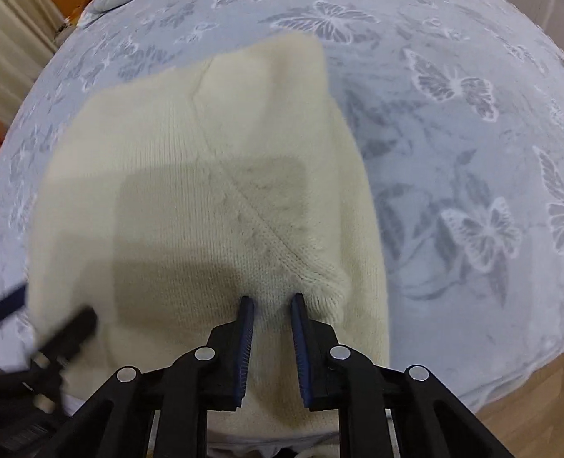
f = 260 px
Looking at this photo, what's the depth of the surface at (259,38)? 25 cm.
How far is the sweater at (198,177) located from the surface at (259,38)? 24 cm.
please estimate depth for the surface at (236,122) 14 cm.
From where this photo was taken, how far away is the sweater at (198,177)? 13 cm.
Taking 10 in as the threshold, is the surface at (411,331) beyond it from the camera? No.
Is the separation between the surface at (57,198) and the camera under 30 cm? Yes.
